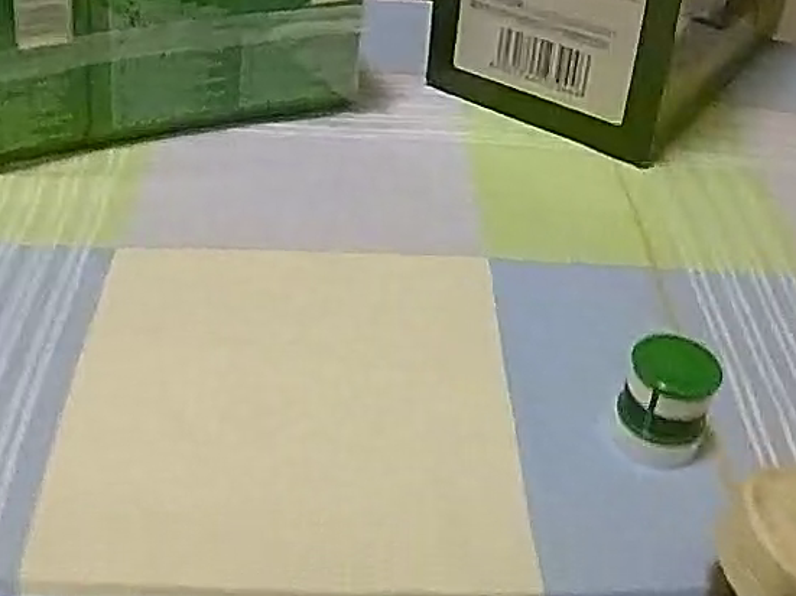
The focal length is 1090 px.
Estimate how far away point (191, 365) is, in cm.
36.5
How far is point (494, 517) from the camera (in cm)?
32.1
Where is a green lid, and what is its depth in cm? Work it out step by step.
Pixel: (671, 365)
Edges: (632, 349), (719, 385)
Size in the image = sqrt((719 - 632)^2 + (385 - 349)^2) = 94 px
Real size ≈ 3.0 cm
Depth = focal length * real size / size in the image = 1090 * 3.0 / 94 = 34.8 cm
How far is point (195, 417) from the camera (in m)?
0.345
